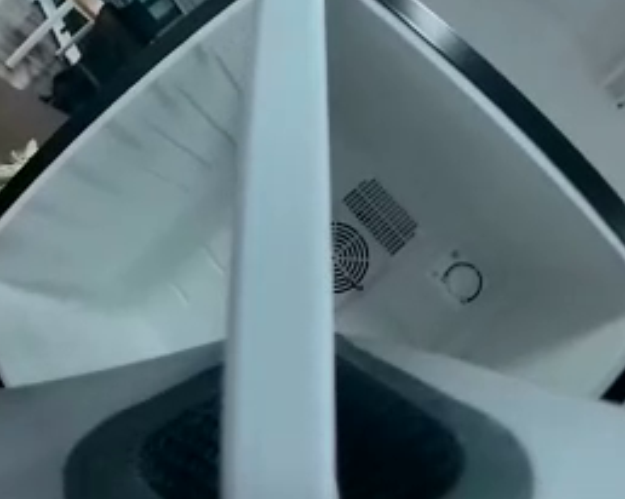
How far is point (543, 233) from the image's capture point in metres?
0.26

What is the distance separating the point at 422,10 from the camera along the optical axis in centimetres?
21.1

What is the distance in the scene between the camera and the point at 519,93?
204mm

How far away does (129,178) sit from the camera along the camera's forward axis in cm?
30.0

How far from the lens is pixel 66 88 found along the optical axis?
1.57 metres

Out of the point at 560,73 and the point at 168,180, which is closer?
the point at 168,180

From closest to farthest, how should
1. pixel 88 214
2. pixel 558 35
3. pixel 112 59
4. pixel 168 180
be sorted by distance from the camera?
1. pixel 88 214
2. pixel 168 180
3. pixel 112 59
4. pixel 558 35

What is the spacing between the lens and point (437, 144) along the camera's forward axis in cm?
29.8

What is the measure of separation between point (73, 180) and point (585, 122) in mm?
3081

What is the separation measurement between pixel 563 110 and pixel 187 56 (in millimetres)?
2934

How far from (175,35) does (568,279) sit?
14.45 inches

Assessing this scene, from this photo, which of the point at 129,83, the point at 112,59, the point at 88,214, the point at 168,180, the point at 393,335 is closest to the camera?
the point at 129,83

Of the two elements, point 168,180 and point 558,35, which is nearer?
point 168,180

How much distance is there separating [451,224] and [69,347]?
0.41 meters

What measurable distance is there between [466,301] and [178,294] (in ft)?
1.10

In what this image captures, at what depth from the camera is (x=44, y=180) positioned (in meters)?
0.24

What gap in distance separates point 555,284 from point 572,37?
310.3 cm

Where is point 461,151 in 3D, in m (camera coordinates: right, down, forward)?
(0.121, -0.076, 0.275)

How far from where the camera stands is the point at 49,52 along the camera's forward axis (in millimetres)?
2612

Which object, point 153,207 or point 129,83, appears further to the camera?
point 153,207

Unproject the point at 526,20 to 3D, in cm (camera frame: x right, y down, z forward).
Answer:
(171.5, -171.8, 224.3)

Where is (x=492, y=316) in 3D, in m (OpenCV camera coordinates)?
(0.195, 0.078, 0.383)

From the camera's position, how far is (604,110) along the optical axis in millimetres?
2183
